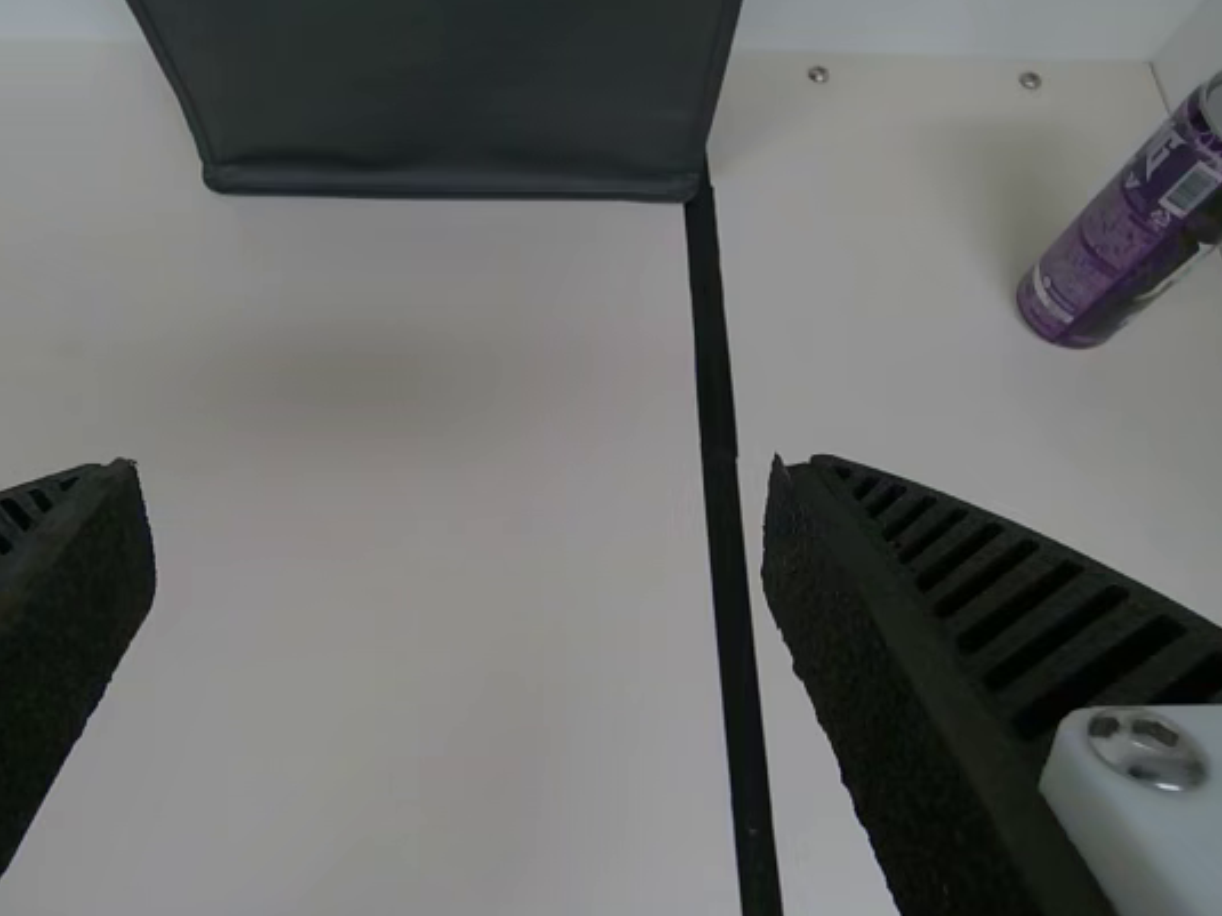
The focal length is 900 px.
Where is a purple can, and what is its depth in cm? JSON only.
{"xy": [1138, 222], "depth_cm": 41.8}
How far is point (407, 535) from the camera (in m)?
0.45
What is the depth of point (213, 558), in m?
0.45
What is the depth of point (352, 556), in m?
0.45
